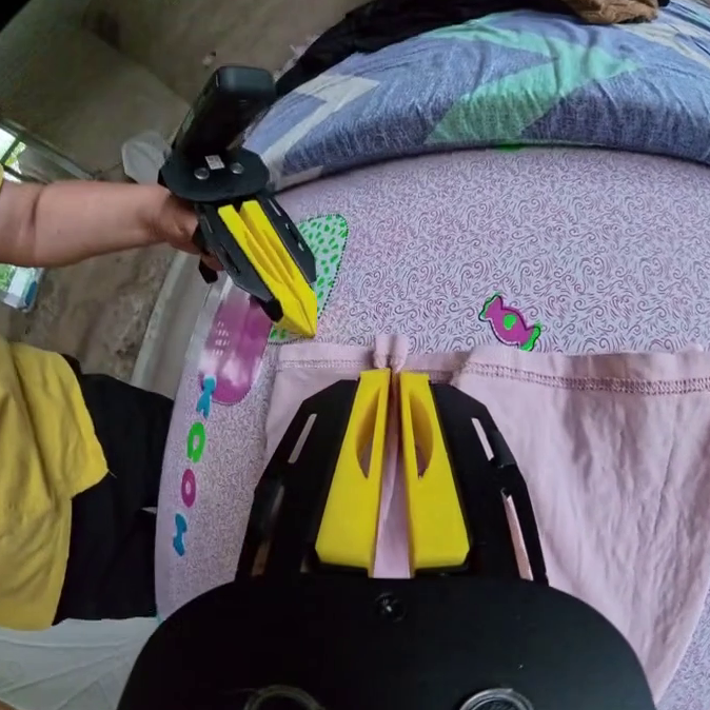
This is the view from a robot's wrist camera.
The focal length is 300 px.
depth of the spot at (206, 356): 0.31 metres
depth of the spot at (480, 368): 0.14 metres
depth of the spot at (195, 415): 0.30 metres
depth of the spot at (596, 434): 0.10 metres
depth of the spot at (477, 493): 0.07 metres
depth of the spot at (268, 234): 0.19 metres
